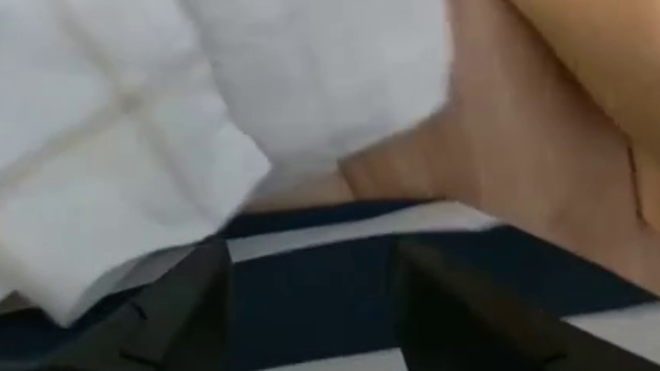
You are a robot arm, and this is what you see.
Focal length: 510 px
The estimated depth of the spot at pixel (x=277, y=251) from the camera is 7.3 inches.
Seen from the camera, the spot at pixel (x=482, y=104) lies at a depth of 9.0 inches.
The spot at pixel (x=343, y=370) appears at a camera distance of 5.0 inches.
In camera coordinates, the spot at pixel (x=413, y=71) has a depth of 8.1 inches.
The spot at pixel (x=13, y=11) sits 5.7 inches from the camera.
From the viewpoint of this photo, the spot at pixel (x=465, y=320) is 3.0 inches away.
